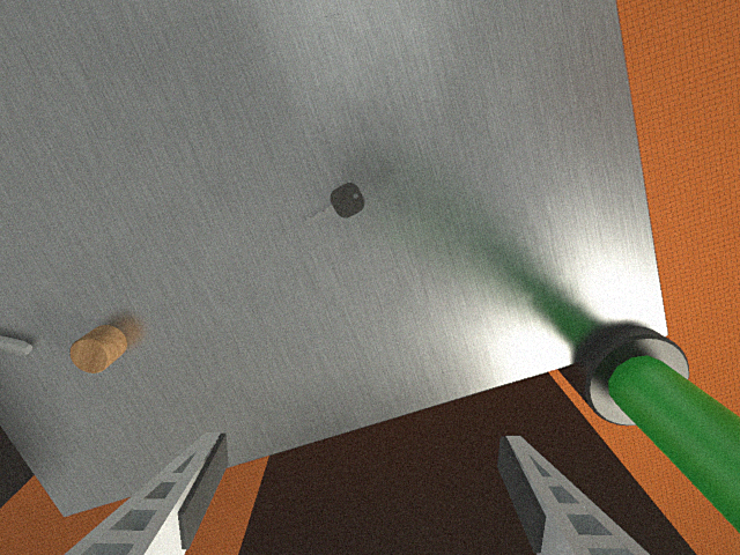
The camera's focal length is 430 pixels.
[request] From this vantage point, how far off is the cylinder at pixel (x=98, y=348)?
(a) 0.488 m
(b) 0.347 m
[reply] b
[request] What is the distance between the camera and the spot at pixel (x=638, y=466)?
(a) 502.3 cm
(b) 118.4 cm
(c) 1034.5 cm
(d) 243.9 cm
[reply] b
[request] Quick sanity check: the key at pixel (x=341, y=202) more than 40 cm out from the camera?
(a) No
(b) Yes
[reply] a
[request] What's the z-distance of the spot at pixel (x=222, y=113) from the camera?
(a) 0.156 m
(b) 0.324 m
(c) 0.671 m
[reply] b
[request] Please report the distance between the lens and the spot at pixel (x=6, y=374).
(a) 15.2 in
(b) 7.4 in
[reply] a
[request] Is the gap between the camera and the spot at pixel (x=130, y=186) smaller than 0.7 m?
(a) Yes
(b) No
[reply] a
